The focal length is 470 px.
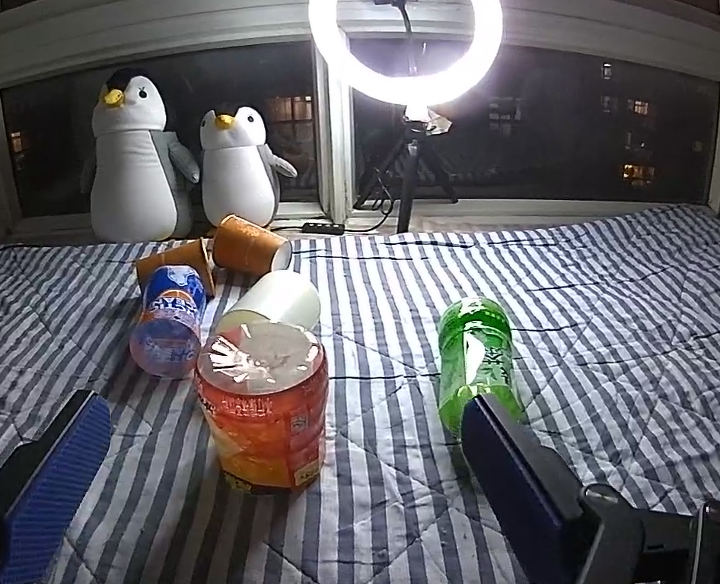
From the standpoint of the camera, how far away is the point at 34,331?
1.450 ft

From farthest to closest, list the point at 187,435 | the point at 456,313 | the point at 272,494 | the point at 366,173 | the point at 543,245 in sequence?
the point at 366,173, the point at 543,245, the point at 456,313, the point at 187,435, the point at 272,494

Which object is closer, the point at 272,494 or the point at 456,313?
the point at 272,494

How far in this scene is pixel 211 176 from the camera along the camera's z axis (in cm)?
67.2

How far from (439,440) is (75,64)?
783 millimetres

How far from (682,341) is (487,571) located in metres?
0.350

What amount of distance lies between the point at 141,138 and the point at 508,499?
2.268 ft

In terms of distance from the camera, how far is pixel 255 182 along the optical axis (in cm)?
68.1

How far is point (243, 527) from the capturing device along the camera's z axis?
0.859ft

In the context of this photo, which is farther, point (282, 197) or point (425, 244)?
point (282, 197)

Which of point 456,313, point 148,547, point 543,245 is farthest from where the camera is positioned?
point 543,245

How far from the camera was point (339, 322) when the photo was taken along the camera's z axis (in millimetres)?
484

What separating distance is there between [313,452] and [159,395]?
6.41 inches

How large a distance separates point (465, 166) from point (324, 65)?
0.303 metres

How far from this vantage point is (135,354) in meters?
0.379

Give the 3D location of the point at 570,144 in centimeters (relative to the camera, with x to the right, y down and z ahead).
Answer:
(40.3, -26.5, 78.8)

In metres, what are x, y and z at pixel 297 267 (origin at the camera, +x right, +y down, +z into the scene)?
(-0.080, -0.032, 0.599)

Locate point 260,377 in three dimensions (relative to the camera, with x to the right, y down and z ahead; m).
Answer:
(-0.056, 0.049, 0.261)

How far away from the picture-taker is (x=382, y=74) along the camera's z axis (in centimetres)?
62.1

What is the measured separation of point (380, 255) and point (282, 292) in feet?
0.805

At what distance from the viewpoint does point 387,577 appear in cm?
23.6

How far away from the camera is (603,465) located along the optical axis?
303 mm

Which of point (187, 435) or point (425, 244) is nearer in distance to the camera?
point (187, 435)
